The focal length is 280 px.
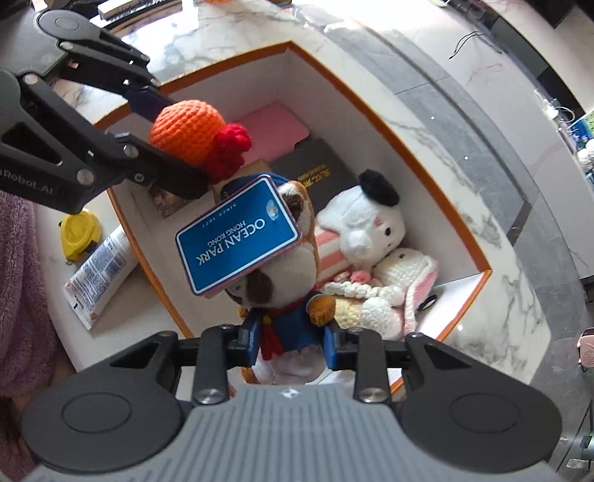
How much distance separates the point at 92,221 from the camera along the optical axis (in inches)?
9.52

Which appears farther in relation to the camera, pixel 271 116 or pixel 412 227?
pixel 271 116

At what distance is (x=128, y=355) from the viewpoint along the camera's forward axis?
0.07m

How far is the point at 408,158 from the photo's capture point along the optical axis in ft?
0.70

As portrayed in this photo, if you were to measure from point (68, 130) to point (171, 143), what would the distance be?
0.173ft

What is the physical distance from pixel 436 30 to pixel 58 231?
1.71 m

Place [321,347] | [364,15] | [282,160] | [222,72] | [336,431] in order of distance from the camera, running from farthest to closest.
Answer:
[364,15] → [282,160] → [222,72] → [321,347] → [336,431]

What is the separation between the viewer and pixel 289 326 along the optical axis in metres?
0.13

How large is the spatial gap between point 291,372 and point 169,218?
0.22 m

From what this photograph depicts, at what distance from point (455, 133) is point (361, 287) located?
3.721 ft

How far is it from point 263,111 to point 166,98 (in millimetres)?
198

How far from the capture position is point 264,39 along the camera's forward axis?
0.38 metres

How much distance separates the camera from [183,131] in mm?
118

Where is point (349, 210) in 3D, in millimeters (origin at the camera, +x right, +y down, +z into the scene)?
(48, -34, 235)

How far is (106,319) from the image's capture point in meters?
0.24

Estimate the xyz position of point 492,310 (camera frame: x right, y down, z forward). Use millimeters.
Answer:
(290, 88, 321)

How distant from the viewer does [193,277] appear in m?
0.12

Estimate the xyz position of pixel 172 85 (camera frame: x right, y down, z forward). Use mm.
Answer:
(-105, -142, 195)

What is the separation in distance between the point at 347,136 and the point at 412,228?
11.1 cm

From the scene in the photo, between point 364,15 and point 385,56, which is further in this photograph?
point 364,15

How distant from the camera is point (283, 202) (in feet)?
0.39

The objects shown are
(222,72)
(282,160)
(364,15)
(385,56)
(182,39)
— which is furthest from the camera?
(364,15)

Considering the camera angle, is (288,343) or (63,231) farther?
(63,231)
